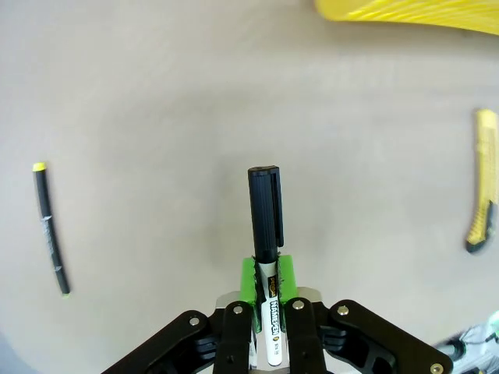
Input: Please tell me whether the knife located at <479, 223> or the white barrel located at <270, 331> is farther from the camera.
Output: The knife, by depth.
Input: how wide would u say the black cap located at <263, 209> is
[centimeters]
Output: 1.4 cm or so.
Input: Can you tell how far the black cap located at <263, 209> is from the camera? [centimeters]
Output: Maybe 13.1 cm.
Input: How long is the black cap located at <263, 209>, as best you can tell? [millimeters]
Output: It comes to about 47 mm.
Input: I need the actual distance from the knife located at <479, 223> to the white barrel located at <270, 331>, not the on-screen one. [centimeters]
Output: I get 22.7 cm.
